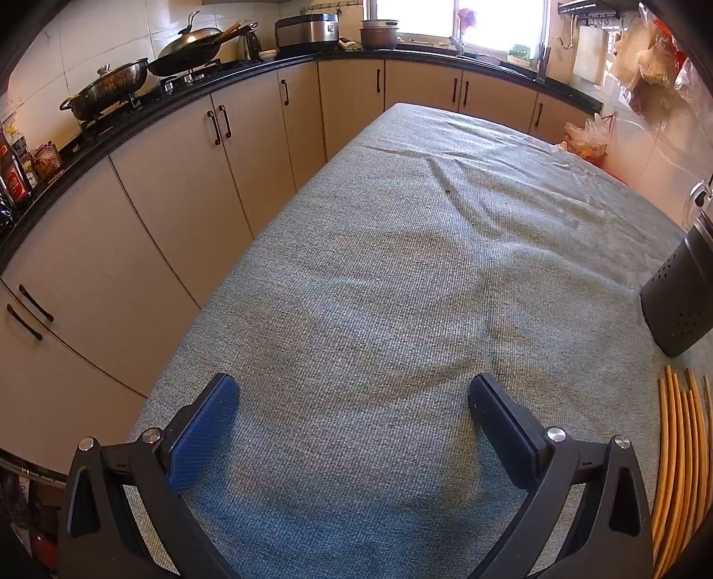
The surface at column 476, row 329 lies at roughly 0.127m from the camera.
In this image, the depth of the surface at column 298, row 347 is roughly 0.121m.
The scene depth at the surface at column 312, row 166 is 1.404m.
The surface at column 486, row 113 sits 0.968m from the camera.
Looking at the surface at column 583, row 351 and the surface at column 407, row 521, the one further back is the surface at column 583, row 351.
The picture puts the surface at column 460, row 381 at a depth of 0.111m.
